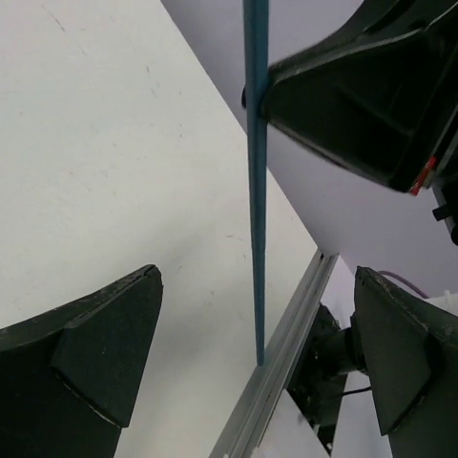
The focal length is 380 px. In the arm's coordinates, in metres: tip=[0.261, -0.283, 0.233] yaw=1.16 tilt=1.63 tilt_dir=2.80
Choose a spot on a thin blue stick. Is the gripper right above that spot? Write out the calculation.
Thin blue stick: at (259, 137)
Going straight down, the gripper lands at: (9, 401)
Gap right in the picture ~ -0.034 m (as if seen from straight overhead; perspective puts the point's pixel right of the landing spot)
Gap up in the picture ~ 0.028 m
Picture right, in the arm's axes = (cos(yaw), sin(yaw)) = (cos(1.16), sin(1.16)) = (0.399, 0.917)
Picture up, in the arm's axes = (-sin(yaw), cos(yaw)) = (-0.917, 0.399)
Move = gap right * picture right + gap up * picture up = -0.034 * (0.399, 0.917) + 0.028 * (-0.917, 0.399) = (-0.039, -0.020) m
New position = tip + move = (0.261, -0.283) + (-0.039, -0.020) = (0.222, -0.303) m
Distance to move = sqrt((-0.039)**2 + (-0.020)**2) = 0.044 m
Lined up (within 0.02 m)? 0.044 >= 0.02, so no
